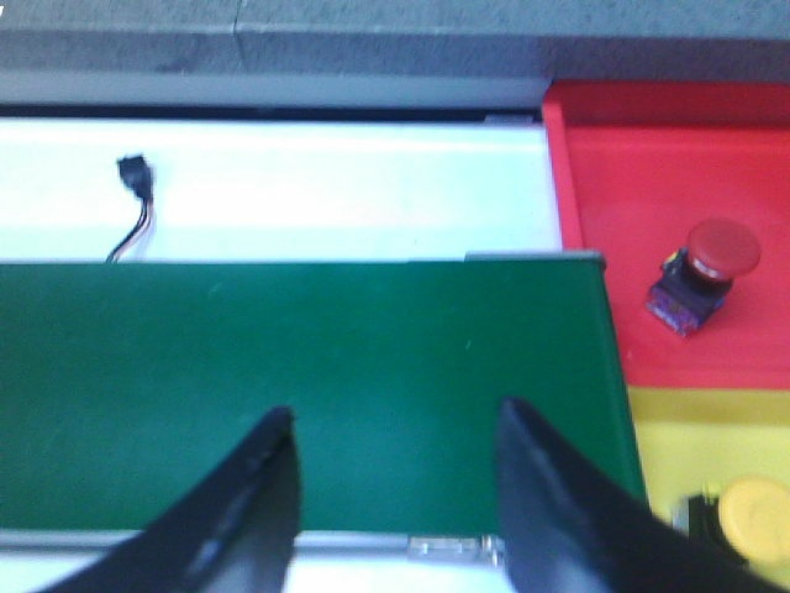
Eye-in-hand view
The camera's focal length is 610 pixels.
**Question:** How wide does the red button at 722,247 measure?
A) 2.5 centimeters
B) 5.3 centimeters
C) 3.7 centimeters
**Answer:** C

